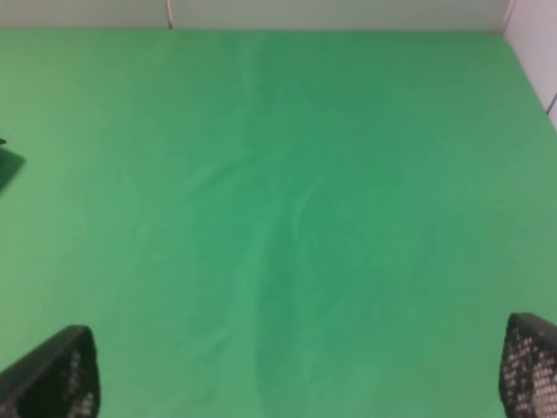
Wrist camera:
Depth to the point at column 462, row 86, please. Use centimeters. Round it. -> 60 cm.
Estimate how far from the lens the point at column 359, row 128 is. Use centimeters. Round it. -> Estimated at 55 cm.
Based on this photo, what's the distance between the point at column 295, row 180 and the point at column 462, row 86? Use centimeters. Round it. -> I'd say 24 cm.
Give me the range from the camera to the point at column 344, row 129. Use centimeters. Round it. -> Looks like 55 cm.
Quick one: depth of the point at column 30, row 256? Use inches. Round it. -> About 17 in.
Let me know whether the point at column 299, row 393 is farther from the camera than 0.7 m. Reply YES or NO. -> NO
